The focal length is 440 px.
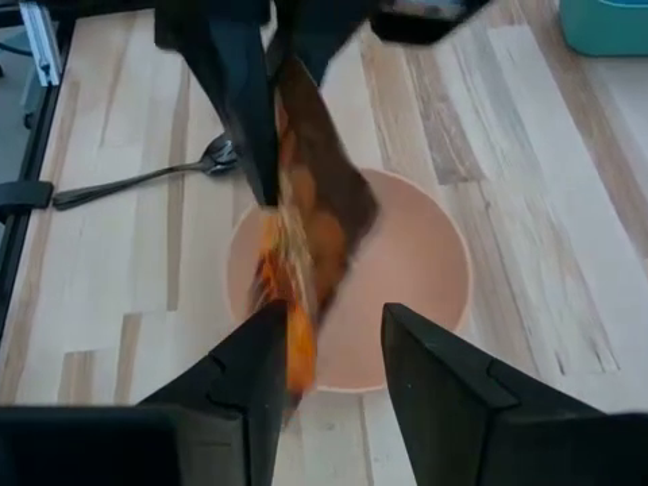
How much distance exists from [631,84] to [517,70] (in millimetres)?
100

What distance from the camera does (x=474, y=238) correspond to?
0.35 m

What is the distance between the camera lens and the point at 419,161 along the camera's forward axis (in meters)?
0.39

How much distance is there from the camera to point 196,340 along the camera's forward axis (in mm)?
325

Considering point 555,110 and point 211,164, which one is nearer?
point 211,164

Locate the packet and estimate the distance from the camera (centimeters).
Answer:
[309, 231], 12.3 centimeters

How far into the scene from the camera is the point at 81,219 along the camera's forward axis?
376mm

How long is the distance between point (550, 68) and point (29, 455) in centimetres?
50.4

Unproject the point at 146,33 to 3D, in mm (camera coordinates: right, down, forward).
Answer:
(-202, -238, 484)

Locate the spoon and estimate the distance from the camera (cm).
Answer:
[219,157], 38.1 cm

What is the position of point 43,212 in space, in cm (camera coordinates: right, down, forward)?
(-25.4, -2.7, 38.0)

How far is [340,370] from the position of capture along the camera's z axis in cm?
28.1

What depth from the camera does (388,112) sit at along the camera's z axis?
41.7 cm

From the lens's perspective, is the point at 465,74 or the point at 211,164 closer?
the point at 211,164

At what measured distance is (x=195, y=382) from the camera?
0.207 ft

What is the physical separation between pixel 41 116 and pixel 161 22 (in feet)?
1.23

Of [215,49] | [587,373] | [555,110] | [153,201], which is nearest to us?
[215,49]

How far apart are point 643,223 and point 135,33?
53.1cm

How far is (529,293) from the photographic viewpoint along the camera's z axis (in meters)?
0.33

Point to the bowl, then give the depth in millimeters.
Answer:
[405, 292], 317 millimeters
